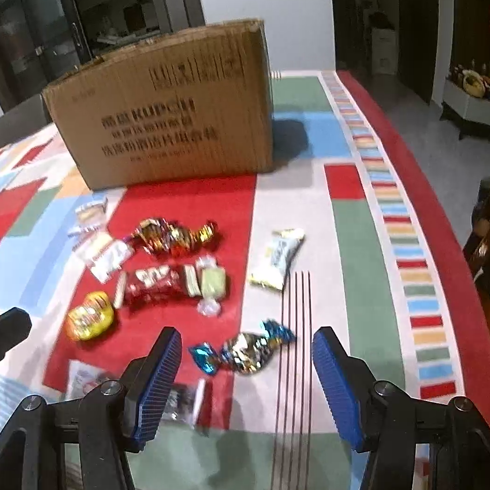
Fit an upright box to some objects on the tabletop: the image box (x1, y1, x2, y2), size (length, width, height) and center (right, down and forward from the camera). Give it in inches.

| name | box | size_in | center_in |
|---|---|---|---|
| gold brown wrapped candy | [65, 292, 115, 341] | [1.8, 1.3, 0.7] | [-4.7, 2.3, 7.7] |
| red wrapped candy | [115, 264, 201, 311] | [2.7, 1.1, 0.7] | [-2.6, 1.2, 8.2] |
| gold brown wrapped candy | [130, 218, 218, 258] | [3.2, 1.2, 0.7] | [-2.5, -0.2, 9.4] |

